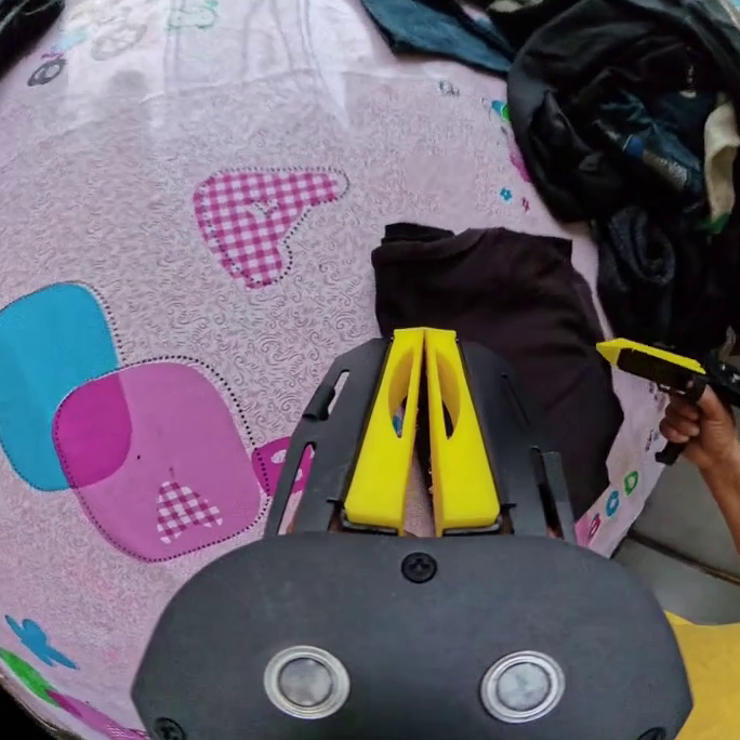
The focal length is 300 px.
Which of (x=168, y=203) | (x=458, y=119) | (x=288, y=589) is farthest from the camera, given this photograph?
(x=458, y=119)

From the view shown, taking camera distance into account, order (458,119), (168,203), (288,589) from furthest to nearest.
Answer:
(458,119), (168,203), (288,589)

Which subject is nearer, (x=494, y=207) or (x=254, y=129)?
(x=254, y=129)

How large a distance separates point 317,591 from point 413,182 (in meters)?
0.280

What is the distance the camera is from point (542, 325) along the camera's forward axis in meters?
0.261

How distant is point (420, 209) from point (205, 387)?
0.721 feet

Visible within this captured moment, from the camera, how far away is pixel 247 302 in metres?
0.197

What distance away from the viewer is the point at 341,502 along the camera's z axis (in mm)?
70

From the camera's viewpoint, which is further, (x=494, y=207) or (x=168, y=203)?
(x=494, y=207)

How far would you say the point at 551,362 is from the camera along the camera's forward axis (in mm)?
266

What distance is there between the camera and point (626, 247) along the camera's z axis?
0.296 metres

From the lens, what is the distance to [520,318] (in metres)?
0.253

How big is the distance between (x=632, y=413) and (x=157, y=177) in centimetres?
70.7

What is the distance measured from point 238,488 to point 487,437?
0.189m

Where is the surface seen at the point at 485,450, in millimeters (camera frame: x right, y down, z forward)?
(30, 22, 75)

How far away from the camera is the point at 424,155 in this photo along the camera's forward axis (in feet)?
0.772

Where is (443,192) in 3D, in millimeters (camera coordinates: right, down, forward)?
(64, -163, 243)

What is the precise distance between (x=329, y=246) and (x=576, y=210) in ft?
1.094

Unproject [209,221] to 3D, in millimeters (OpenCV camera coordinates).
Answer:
(-116, -100, 182)

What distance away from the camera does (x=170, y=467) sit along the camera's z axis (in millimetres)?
184

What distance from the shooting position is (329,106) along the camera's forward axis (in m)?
0.203

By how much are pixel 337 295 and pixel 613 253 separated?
39.2 cm

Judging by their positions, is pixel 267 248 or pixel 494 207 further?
pixel 494 207
